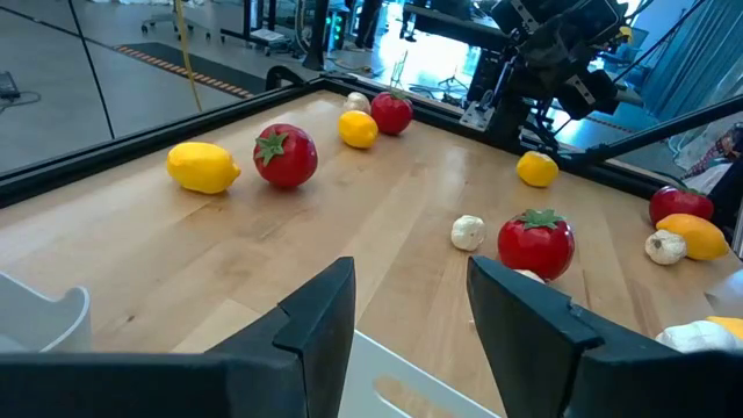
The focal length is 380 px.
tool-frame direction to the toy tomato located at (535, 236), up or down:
down
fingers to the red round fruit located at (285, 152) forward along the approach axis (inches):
11
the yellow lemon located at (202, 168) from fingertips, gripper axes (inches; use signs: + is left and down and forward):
7, 1, 10
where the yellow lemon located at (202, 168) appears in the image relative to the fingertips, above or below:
above
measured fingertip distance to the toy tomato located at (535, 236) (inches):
11
